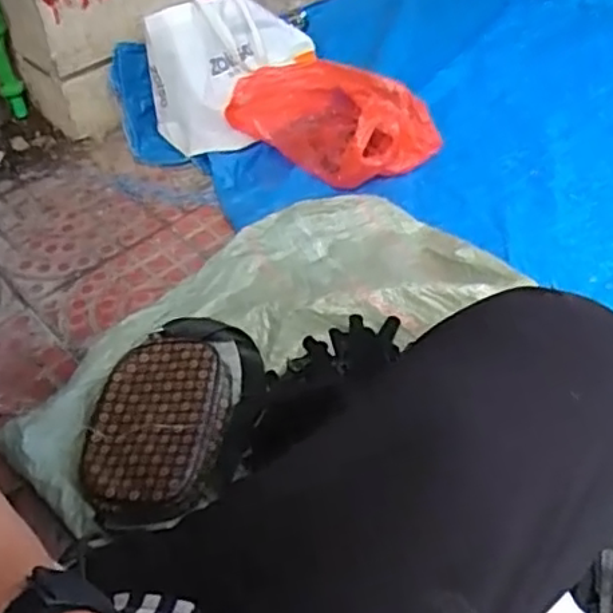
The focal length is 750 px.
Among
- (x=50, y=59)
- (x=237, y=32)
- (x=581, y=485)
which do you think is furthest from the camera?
(x=237, y=32)

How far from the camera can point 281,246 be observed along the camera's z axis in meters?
1.104

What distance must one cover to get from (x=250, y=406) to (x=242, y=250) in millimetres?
274

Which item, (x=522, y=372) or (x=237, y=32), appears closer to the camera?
(x=522, y=372)

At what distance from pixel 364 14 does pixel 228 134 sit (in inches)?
20.97

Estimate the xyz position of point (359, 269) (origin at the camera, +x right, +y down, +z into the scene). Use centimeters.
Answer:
(7.7, -5.4, 110.3)

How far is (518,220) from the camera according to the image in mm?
1176

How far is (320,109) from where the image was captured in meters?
1.264

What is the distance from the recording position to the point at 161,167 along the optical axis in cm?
125.4

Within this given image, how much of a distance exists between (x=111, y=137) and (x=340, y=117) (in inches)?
15.68

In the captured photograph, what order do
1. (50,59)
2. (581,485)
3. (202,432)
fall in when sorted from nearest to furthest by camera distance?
(581,485)
(202,432)
(50,59)

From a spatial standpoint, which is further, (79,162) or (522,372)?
(79,162)

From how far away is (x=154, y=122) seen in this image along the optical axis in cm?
132.4

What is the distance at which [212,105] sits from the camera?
1.230 meters

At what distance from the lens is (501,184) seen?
1.221 meters

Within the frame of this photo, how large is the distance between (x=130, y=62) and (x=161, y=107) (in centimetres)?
9.1

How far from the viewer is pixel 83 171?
1250mm

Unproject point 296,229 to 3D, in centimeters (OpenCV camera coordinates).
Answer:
(-1.5, -11.4, 111.1)

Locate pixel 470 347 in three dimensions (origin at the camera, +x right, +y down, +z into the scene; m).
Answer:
(0.094, 0.023, 0.438)

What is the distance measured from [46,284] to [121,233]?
14.0 cm

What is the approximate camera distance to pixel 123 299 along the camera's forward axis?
3.496 feet

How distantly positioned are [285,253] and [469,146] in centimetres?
39.8
